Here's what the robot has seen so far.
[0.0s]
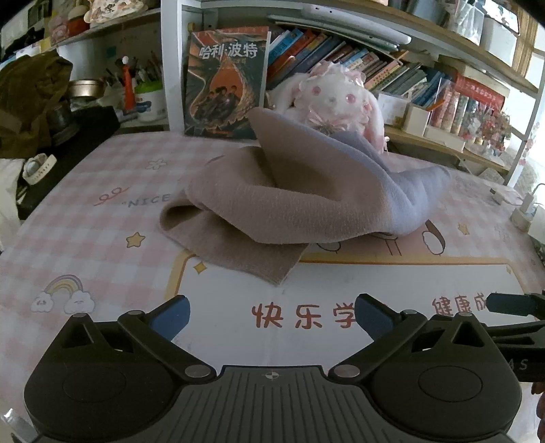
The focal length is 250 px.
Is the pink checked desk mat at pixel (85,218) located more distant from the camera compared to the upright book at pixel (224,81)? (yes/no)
no
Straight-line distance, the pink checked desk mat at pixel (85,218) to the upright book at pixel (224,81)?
345mm
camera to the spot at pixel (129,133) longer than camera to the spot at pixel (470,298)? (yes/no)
yes
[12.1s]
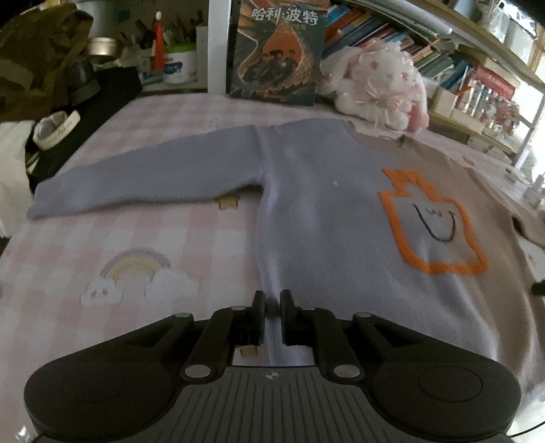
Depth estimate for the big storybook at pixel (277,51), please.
376mm
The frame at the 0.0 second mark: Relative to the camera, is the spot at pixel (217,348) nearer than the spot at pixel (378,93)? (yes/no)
yes
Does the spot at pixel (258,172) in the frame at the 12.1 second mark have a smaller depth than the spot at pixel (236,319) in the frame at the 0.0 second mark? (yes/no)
no
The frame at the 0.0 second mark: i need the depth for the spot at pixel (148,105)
520mm
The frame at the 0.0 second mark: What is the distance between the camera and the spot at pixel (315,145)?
262mm
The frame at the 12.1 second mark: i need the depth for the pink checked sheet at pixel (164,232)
214mm
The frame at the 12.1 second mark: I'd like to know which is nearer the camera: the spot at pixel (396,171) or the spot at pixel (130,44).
the spot at pixel (396,171)
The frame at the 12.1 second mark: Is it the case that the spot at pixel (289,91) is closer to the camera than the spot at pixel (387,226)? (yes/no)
no
